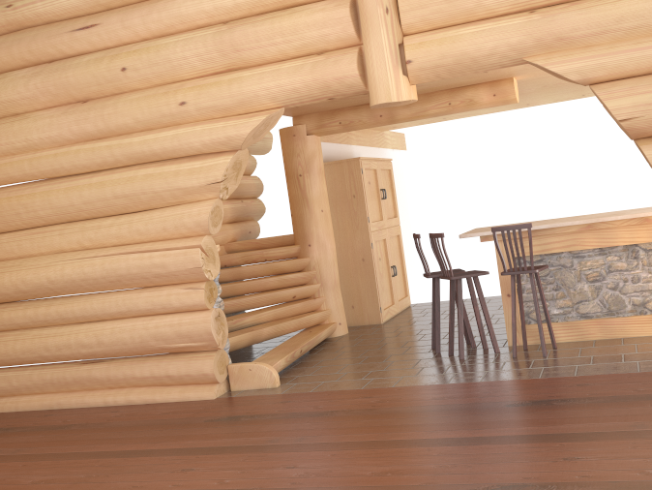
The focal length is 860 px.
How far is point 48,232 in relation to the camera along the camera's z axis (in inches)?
363

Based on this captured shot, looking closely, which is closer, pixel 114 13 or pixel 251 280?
pixel 114 13

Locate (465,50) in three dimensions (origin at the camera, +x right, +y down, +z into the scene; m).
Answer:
(1.23, -1.70, 7.52)

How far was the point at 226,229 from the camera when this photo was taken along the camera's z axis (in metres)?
11.9

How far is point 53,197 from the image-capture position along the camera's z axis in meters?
9.06

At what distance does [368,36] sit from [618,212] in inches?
142

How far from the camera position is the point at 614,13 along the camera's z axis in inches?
280

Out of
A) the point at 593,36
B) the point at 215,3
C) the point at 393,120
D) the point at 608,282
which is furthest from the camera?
the point at 393,120

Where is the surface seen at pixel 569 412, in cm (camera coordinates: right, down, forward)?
(179, 122, 636)

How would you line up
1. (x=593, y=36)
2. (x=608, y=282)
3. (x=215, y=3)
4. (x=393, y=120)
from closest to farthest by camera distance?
(x=593, y=36) → (x=215, y=3) → (x=608, y=282) → (x=393, y=120)

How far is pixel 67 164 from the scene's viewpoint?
899 cm

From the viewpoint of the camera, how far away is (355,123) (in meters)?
11.4

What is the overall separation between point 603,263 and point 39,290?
19.5 feet

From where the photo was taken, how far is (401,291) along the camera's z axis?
1371 cm

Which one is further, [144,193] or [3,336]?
[3,336]

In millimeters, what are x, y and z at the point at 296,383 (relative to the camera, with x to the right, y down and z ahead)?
(-302, 1414, 8773)

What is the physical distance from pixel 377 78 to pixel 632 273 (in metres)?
3.44

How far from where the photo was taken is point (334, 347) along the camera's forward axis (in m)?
10.8

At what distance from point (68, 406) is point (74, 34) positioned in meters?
3.91

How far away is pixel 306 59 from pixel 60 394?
14.5 feet

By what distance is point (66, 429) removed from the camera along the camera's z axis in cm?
807

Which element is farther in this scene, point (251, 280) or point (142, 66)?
point (251, 280)

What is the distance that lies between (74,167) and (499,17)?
4.58 m
